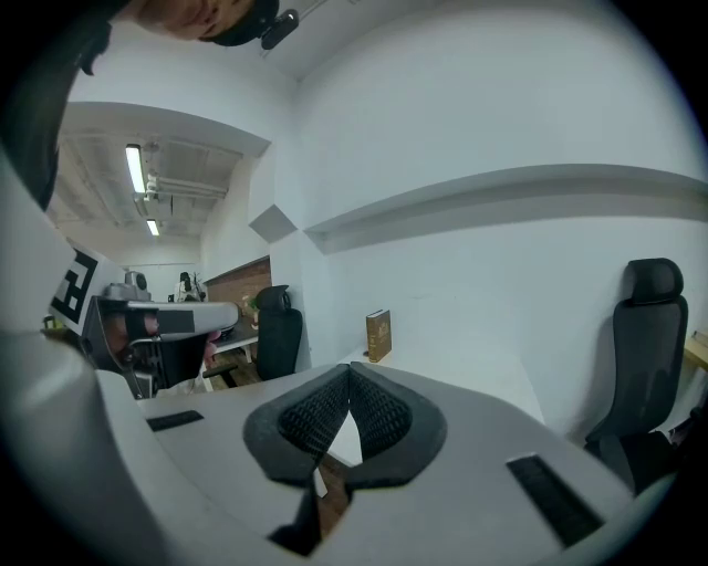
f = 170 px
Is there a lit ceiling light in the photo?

Yes, there are lit ceiling lights in the room on the left.

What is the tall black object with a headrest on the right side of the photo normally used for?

It is normally used for sitting on, such as at a desk.

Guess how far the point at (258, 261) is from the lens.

154.0 cm.

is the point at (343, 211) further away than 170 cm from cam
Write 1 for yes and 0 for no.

0

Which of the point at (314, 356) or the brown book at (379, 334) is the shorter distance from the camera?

The brown book at (379, 334).

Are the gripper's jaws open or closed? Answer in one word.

Closed

